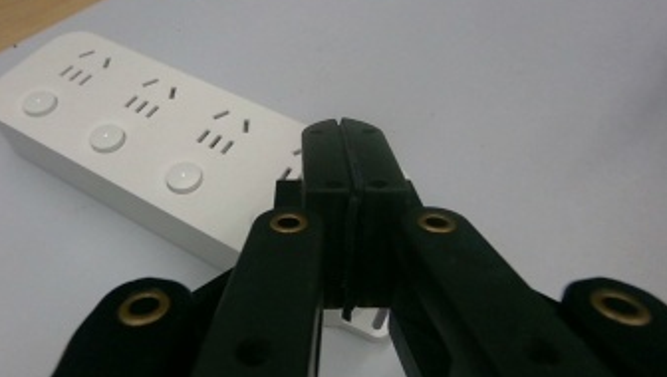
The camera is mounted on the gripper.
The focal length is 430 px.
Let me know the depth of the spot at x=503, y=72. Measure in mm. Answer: 266 mm.
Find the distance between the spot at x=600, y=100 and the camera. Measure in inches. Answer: 10.1 in.
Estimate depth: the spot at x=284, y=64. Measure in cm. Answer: 26.1 cm.
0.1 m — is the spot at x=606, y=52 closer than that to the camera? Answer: No.
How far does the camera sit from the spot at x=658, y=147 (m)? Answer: 0.240 m.
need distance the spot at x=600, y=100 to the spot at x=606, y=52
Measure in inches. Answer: 1.8 in.
